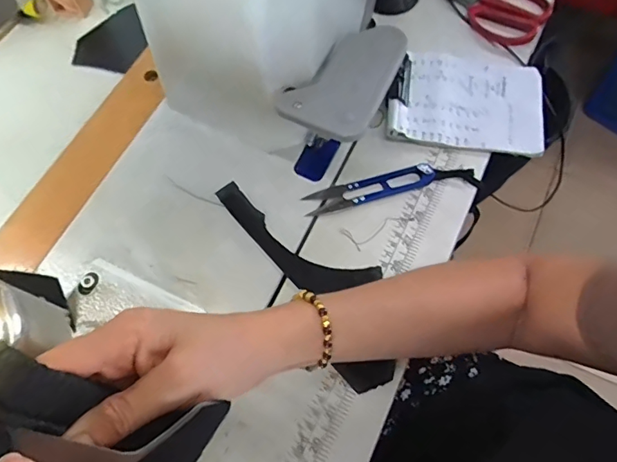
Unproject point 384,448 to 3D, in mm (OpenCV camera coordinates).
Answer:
(80, 230, 511)

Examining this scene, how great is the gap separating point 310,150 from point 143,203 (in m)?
0.155

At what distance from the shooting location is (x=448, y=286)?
1.048ft

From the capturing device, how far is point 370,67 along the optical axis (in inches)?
14.16

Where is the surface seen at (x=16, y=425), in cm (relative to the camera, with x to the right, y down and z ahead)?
(-11.2, 7.5, 19.1)

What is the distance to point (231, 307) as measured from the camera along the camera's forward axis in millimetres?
403

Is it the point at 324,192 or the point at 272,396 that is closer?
the point at 272,396

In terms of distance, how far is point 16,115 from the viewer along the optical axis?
52.0 cm

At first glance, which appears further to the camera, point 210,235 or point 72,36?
point 72,36

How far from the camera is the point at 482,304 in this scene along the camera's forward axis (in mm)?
314

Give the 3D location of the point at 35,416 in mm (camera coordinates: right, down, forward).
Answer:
(-108, 73, 197)

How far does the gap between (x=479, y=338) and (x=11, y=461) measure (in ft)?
0.902

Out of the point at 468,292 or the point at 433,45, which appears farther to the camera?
the point at 433,45

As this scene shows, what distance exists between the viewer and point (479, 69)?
0.490 m

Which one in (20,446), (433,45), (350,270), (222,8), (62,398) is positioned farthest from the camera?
(433,45)

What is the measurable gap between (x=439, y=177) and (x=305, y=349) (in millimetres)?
238

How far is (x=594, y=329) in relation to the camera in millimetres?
276

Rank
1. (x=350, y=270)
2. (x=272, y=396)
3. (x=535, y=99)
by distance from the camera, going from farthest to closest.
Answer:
(x=535, y=99) → (x=350, y=270) → (x=272, y=396)

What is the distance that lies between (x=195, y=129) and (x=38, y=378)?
0.296 meters

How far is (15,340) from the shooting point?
0.216 meters

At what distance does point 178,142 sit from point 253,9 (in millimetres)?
175

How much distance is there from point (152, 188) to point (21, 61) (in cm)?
24.3

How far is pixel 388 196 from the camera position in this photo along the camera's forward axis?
437 mm
